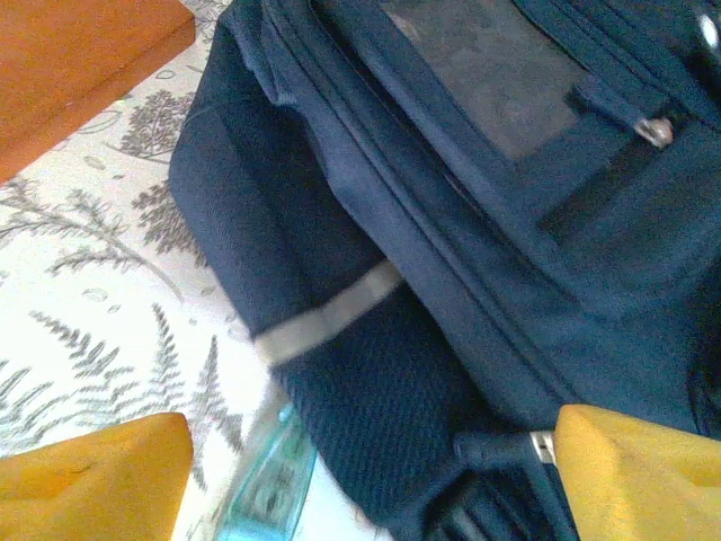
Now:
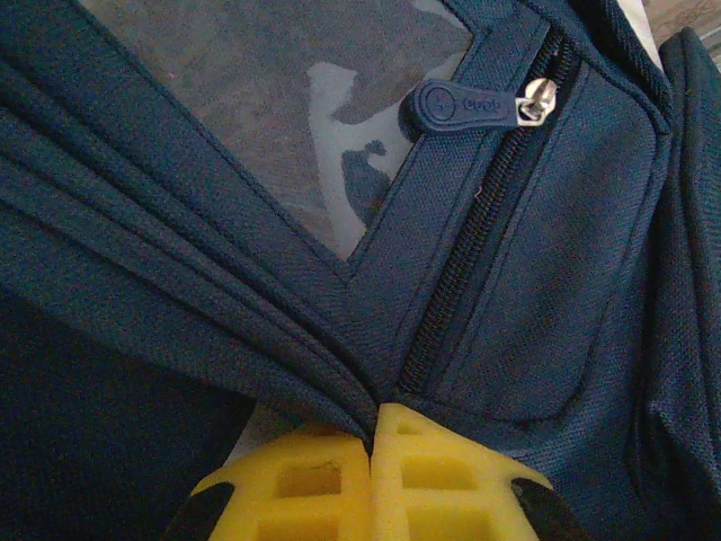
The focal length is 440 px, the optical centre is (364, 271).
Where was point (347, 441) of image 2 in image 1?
on the gripper
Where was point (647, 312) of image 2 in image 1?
out of view
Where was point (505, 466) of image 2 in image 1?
on the gripper
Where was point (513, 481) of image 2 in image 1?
on the gripper
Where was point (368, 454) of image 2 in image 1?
on the gripper
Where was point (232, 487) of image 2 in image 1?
on the gripper
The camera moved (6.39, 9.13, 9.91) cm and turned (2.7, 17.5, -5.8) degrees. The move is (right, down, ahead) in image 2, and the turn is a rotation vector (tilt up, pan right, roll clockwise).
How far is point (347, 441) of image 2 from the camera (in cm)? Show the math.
Match in image 1: it moves with the camera, so can't triangulate
Depth by eye ~ 7.5 cm
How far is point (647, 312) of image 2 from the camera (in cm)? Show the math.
Match in image 1: out of view, so can't triangulate
Depth by eye ~ 15.5 cm
